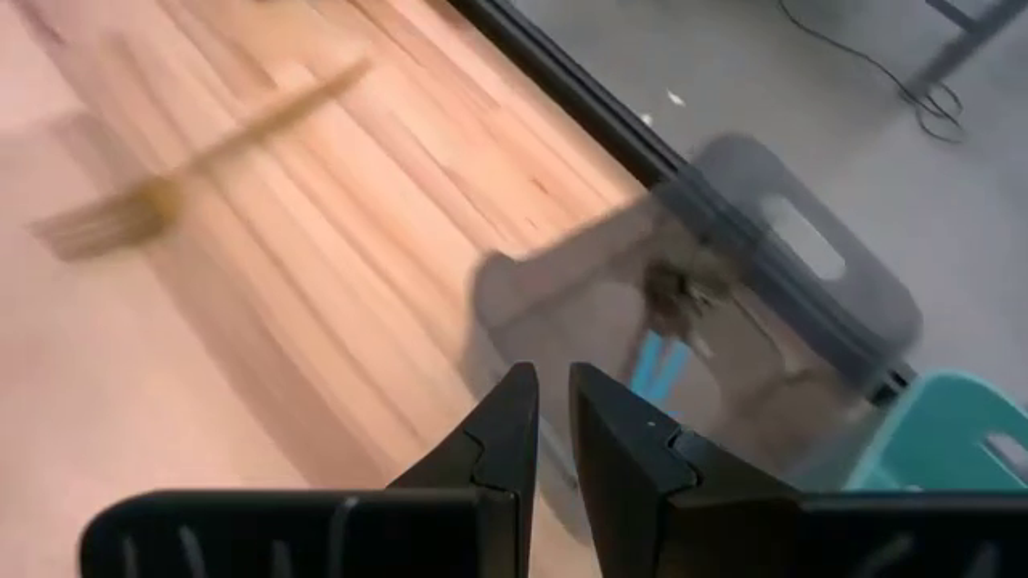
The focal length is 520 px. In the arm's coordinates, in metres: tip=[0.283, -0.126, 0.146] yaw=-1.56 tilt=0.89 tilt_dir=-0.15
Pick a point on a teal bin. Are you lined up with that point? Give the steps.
Teal bin: pixel (926, 447)
Going straight down, the gripper lands at: (465, 494)
Gap right in the picture ~ 0.237 m
Gap up in the picture ~ 0.026 m
Picture right, in the arm's axes = (cos(yaw), sin(yaw)) = (cos(-1.56), sin(-1.56)) = (0.011, -1.000)
Picture up, in the arm's axes = (-sin(yaw), cos(yaw)) = (1.000, 0.011)
Move = gap right * picture right + gap up * picture up = 0.237 * (0.011, -1.000) + 0.026 * (1.000, 0.011) = (0.029, -0.237) m
Goal = tip + move = (0.283, -0.126) + (0.029, -0.237) = (0.312, -0.363) m
Length of the move = sqrt(0.029**2 + (-0.237)**2) = 0.239 m
Lined up (within 0.02 m)? 0.239 >= 0.02, so no
